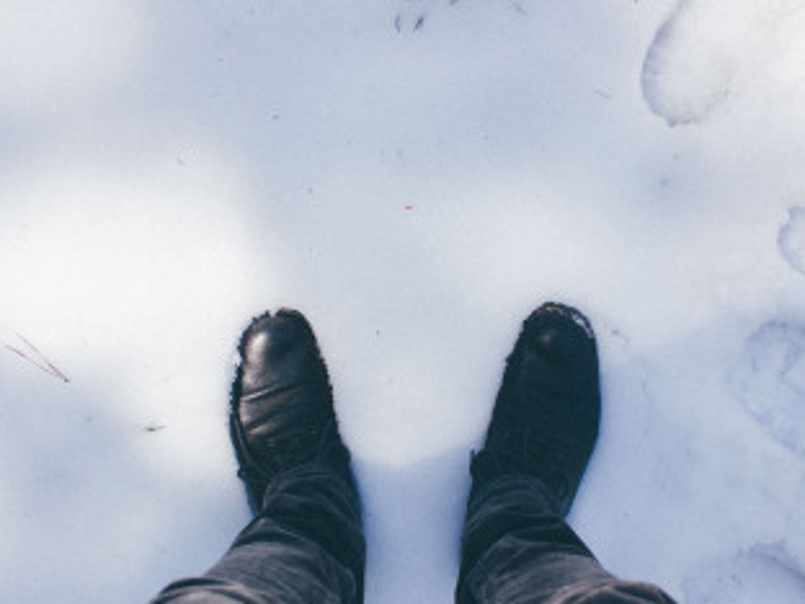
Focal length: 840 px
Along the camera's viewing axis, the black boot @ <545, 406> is 0.916 m out.
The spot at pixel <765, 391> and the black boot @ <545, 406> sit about 0.232 m from each other.
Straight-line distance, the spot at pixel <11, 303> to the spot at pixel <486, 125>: 0.555 m.
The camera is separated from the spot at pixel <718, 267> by 0.894 m.
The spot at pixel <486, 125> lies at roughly 0.908 m from the camera.
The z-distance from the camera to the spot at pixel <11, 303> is 0.920 m.
